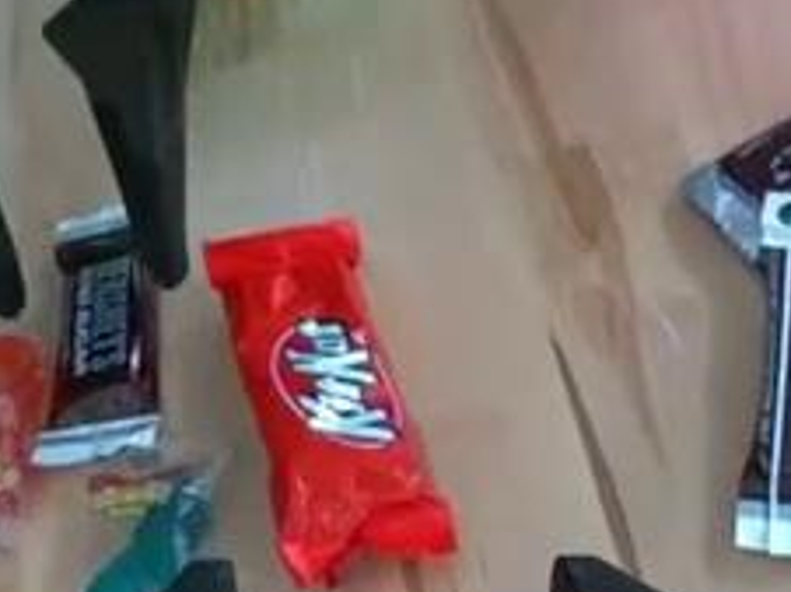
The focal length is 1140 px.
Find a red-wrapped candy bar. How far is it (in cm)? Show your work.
Location: (358, 499)
Endpoints: (256, 417), (395, 381)
Span in the image = √((395 − 256)² + (417 − 381)²) = 144 px
Real span ≈ 3.1 cm
Depth = focal length × real span ÷ span in the image = 1140 × 3.1 ÷ 144 = 24.5 cm
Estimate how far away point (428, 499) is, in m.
0.23
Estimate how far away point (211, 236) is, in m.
0.30
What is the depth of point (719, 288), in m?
0.25
